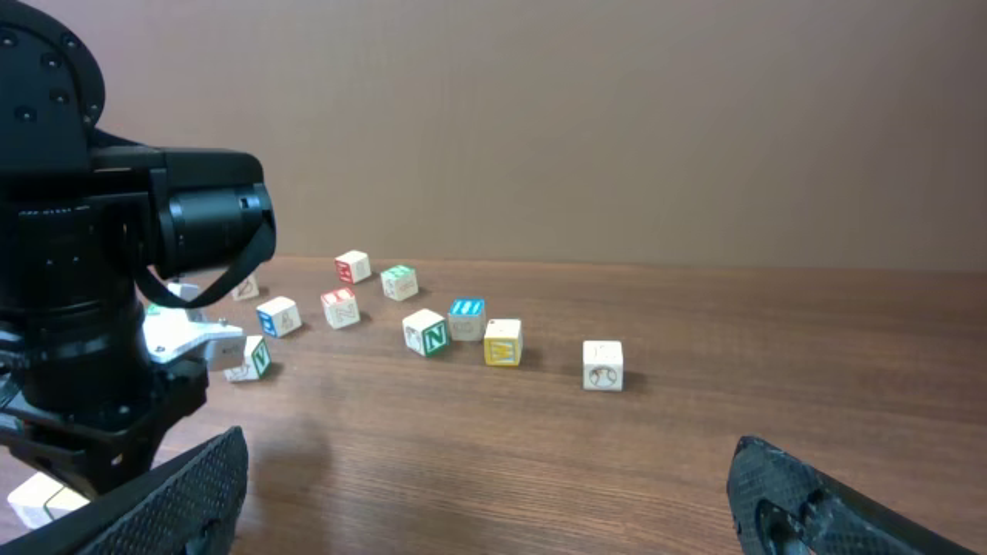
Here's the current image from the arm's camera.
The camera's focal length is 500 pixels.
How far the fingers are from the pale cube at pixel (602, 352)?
0.317 metres

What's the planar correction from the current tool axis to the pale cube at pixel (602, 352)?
right by 0.088 metres and down by 0.149 metres

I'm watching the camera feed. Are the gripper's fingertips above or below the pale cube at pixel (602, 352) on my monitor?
below

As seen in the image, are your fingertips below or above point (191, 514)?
above

